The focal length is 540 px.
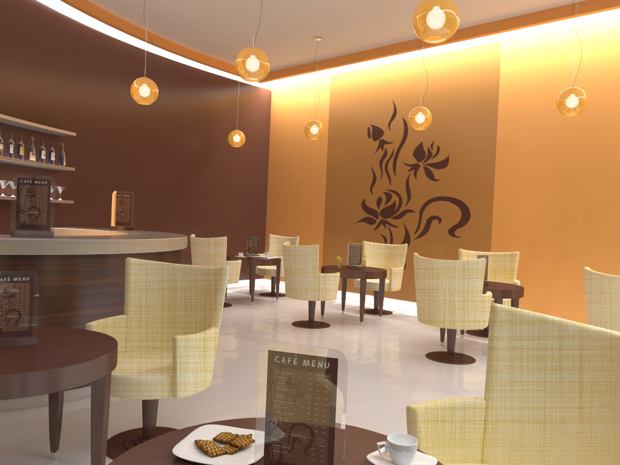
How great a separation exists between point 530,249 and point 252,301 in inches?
156

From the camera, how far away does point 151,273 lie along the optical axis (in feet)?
10.9

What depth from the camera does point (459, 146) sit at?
7.82 meters

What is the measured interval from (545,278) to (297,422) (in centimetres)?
655

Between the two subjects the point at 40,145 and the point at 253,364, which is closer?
the point at 253,364

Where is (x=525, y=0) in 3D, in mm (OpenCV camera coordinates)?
(2550, -2743, 6344)

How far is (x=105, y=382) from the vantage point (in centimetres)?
231

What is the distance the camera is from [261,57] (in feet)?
15.1

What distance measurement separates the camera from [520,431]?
1.88 meters

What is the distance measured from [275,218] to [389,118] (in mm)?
3065

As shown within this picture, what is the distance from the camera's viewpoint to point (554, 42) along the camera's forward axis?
694 centimetres

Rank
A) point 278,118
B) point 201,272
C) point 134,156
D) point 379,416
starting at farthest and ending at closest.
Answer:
point 278,118
point 134,156
point 379,416
point 201,272

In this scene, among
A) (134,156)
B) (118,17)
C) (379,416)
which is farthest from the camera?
(134,156)

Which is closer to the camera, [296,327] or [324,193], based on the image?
[296,327]

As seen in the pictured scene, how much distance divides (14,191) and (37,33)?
155 inches

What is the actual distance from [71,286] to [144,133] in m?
5.22

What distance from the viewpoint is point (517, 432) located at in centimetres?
189

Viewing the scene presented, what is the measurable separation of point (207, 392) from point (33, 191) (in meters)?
1.85

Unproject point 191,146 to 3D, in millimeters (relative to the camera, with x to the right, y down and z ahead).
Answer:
(-2016, -1459, 9144)

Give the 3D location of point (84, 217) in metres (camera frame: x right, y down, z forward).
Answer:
(-3.11, -0.21, 7.41)

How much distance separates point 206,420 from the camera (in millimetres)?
3395

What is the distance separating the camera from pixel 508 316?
1942 mm

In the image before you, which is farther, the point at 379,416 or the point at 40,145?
the point at 40,145
